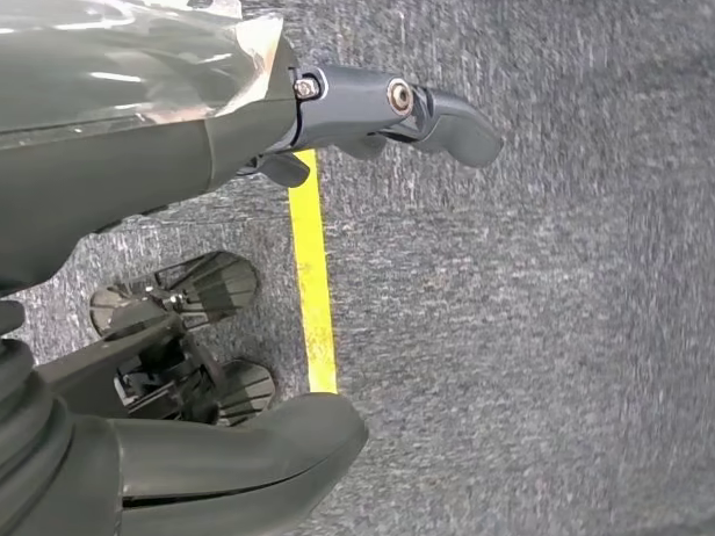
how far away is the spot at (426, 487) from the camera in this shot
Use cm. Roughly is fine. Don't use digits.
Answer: seventy-seven centimetres
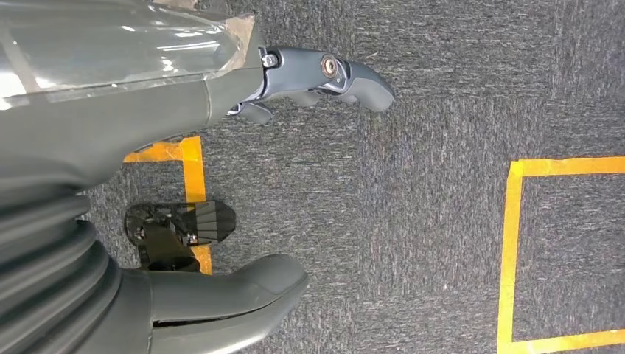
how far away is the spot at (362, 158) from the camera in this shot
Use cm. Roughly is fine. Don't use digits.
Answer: sixty-seven centimetres
